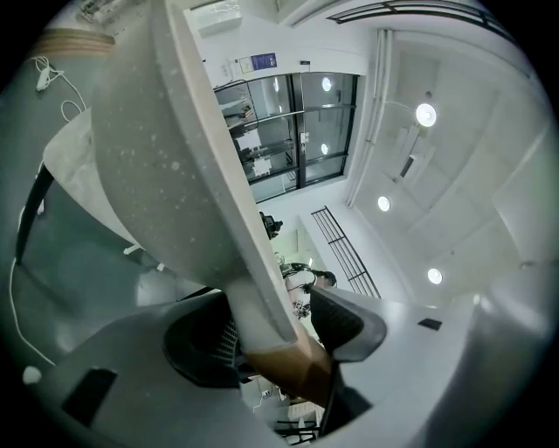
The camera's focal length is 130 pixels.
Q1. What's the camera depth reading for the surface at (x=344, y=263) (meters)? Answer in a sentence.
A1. Along the camera's viewing axis, the surface at (x=344, y=263) is 3.64m out.

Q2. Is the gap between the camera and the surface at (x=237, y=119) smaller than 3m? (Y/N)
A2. Y

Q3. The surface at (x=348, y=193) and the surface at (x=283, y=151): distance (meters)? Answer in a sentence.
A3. The straight-line distance between the surface at (x=348, y=193) and the surface at (x=283, y=151) is 3.11m.

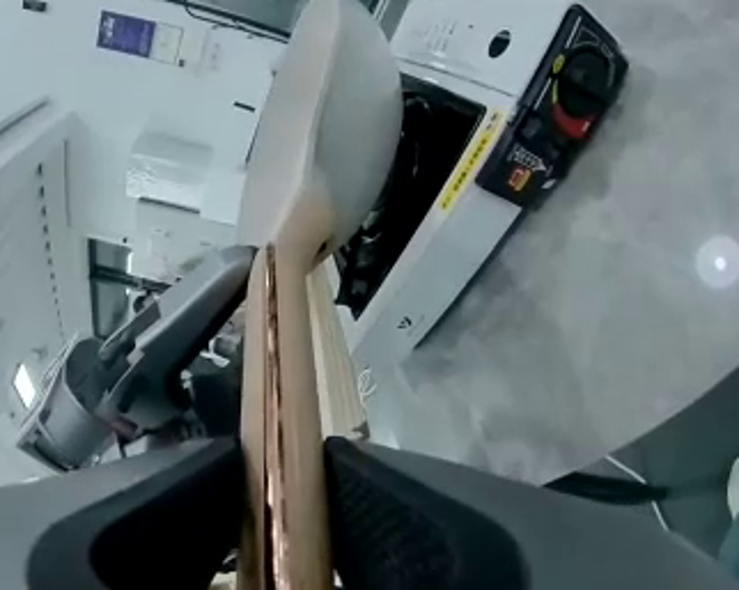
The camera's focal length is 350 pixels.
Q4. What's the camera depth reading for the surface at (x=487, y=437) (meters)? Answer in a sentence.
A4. Along the camera's viewing axis, the surface at (x=487, y=437) is 0.24m out.

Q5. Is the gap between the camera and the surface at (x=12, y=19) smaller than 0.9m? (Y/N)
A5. N

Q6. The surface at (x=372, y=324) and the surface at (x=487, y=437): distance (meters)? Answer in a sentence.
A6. The straight-line distance between the surface at (x=372, y=324) and the surface at (x=487, y=437) is 0.11m.

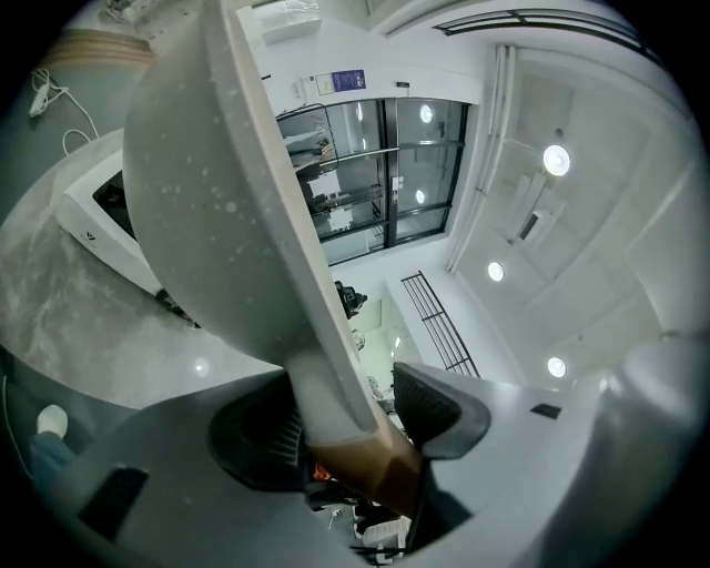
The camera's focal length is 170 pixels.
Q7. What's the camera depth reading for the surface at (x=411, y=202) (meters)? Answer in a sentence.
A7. Along the camera's viewing axis, the surface at (x=411, y=202) is 3.21m out.

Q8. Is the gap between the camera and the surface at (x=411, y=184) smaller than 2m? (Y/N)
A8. N

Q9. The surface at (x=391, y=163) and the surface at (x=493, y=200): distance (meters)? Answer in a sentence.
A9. The straight-line distance between the surface at (x=391, y=163) and the surface at (x=493, y=200) is 2.42m.

